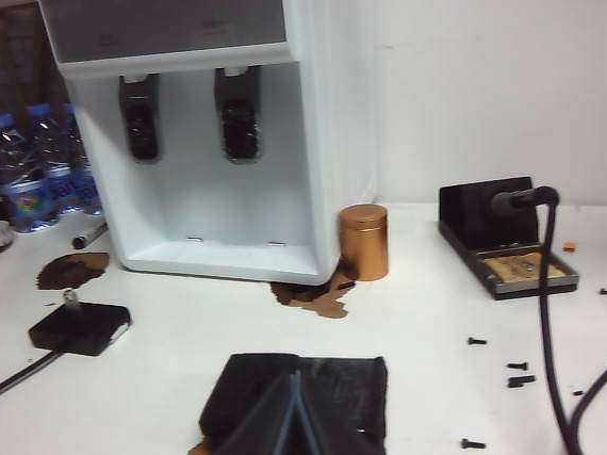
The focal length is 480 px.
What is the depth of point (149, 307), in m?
0.473
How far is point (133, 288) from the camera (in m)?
0.510
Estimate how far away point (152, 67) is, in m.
0.408
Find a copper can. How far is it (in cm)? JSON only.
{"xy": [363, 244], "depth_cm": 46.1}
